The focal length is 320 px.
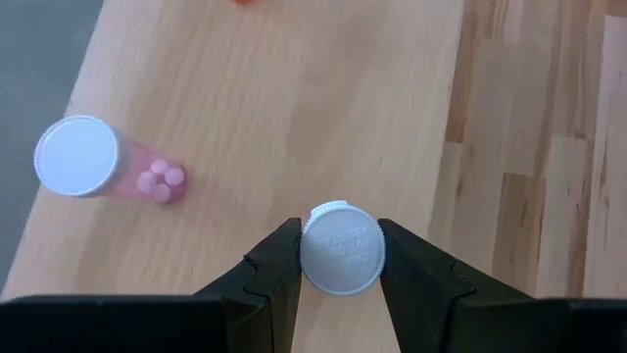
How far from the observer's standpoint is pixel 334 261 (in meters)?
0.09

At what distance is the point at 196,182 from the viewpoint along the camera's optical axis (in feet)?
0.52

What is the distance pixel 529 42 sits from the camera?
0.33 metres

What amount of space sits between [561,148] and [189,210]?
0.35 metres

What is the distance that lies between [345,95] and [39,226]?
16.8 cm

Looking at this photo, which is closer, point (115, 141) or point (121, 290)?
point (115, 141)

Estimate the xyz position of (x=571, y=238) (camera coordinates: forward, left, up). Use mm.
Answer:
(303, -247, -58)

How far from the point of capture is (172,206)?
157mm

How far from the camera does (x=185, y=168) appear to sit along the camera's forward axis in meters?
0.16

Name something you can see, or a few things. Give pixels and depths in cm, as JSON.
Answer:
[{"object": "white cap", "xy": [342, 248], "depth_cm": 8.7}]

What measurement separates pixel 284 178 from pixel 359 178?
0.04 meters

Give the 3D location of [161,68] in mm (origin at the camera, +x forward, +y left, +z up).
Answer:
(167, 82, 59)

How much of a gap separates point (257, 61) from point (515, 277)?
0.982ft

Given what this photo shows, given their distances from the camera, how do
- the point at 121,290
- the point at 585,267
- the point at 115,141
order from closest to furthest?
the point at 115,141, the point at 121,290, the point at 585,267

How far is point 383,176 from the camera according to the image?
0.16 m

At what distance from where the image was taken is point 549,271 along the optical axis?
298 mm

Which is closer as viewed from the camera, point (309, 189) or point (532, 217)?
point (309, 189)

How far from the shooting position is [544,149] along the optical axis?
31.4cm
